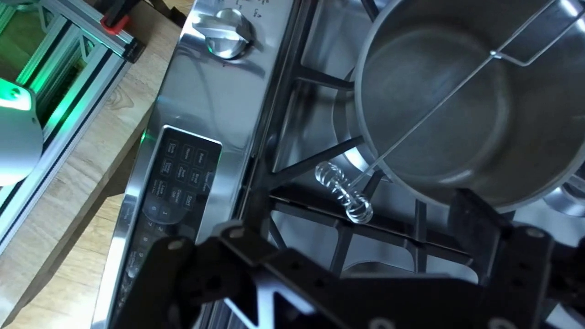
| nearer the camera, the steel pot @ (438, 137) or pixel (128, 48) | steel pot @ (438, 137) |
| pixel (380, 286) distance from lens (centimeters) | 9.3 |
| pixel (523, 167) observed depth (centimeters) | 27.4 |
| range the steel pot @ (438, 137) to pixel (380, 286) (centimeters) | 27.8 |
